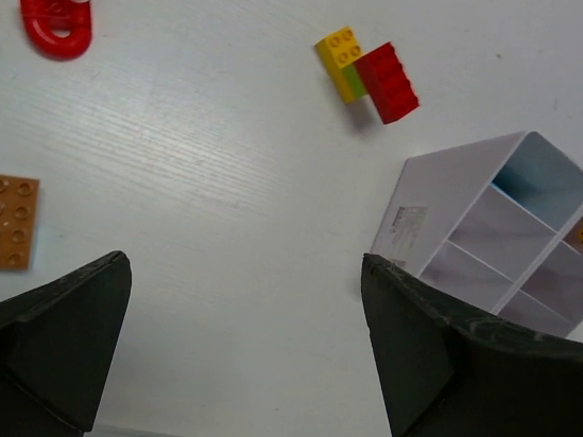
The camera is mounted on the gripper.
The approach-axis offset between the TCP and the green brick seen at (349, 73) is 261 mm.
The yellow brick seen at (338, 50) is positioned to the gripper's right.
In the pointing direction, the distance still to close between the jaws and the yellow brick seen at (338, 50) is 282 mm.
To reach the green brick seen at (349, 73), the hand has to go right.
